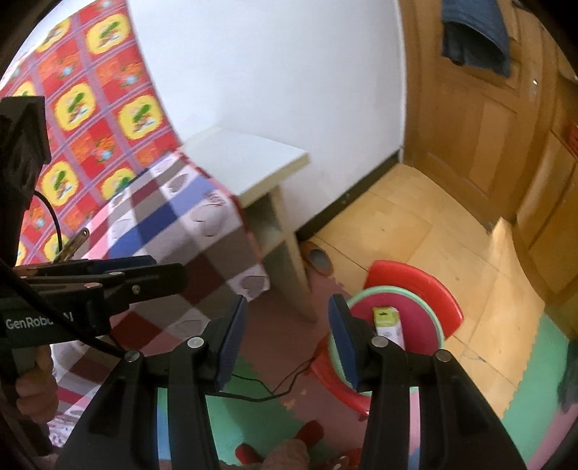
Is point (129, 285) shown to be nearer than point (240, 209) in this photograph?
Yes

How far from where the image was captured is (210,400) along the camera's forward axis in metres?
0.76

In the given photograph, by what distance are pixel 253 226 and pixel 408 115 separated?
4.656 ft

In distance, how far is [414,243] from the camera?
1.06m

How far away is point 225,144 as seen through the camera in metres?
0.44

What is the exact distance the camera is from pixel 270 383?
0.78m

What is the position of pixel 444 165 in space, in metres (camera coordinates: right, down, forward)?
(1.021, -0.510, 1.140)

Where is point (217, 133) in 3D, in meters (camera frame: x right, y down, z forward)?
(-0.189, -0.285, 0.513)

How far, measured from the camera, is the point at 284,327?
93.5cm

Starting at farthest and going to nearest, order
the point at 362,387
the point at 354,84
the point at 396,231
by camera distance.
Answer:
the point at 396,231 → the point at 354,84 → the point at 362,387

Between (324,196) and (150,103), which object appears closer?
(150,103)

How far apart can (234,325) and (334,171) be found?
1.10m

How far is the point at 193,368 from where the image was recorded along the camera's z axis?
62 millimetres

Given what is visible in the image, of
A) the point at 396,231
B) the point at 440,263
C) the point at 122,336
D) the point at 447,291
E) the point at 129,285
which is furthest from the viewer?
the point at 396,231

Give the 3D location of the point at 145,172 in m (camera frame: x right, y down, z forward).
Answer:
(-0.389, -0.189, 0.487)

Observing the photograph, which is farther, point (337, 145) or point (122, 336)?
point (337, 145)

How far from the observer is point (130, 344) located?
277 mm

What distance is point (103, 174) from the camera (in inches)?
16.79

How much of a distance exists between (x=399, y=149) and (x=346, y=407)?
1.67 metres

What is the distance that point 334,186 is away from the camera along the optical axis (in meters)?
1.16

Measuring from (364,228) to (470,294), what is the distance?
2.272ft

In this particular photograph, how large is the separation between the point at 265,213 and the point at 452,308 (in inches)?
18.79

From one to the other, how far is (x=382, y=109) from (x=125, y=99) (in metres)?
1.28
